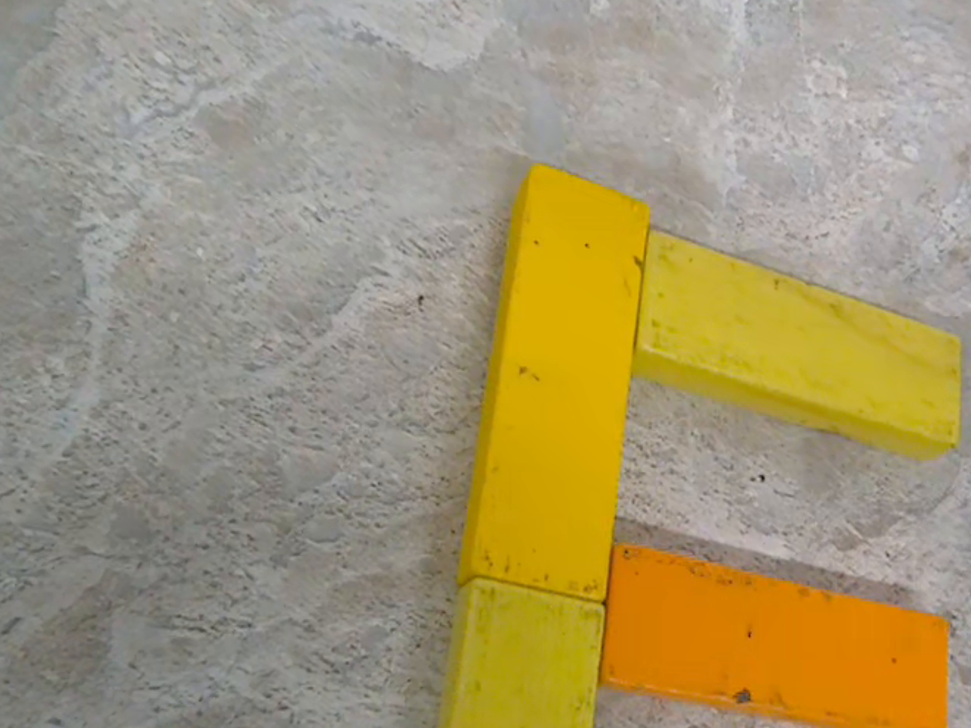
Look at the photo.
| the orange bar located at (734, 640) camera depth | 8.2 in |
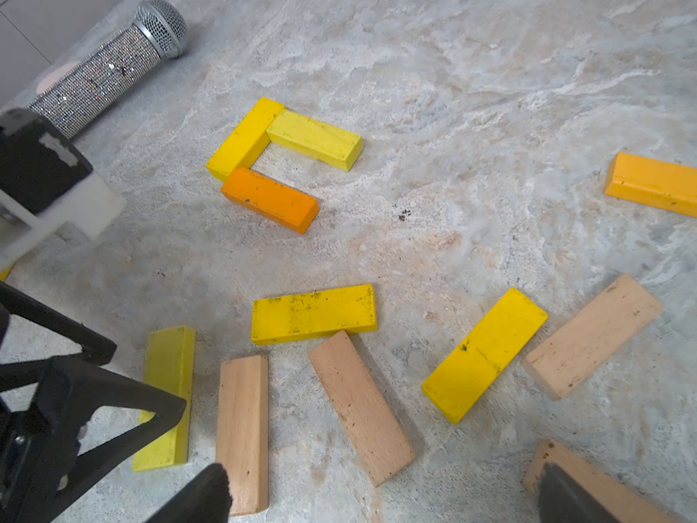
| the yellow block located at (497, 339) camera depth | 8.6 in |
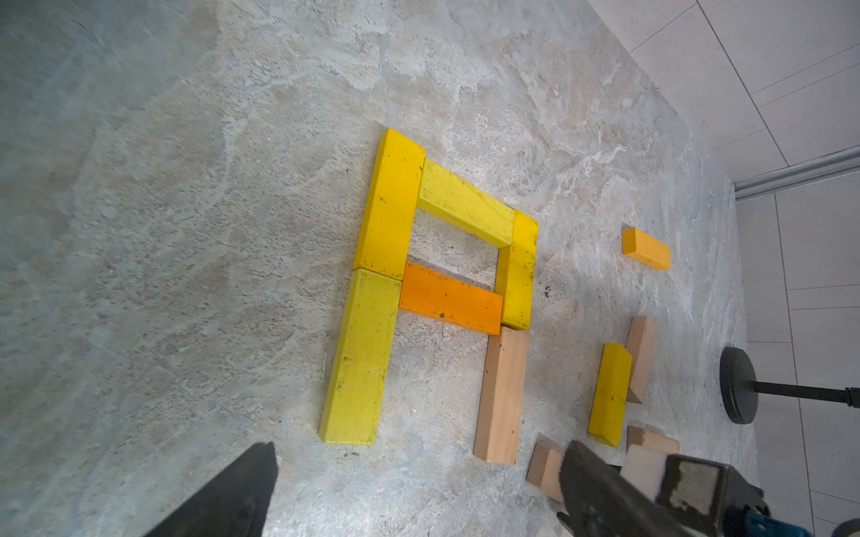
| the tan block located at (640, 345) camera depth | 12.6 in |
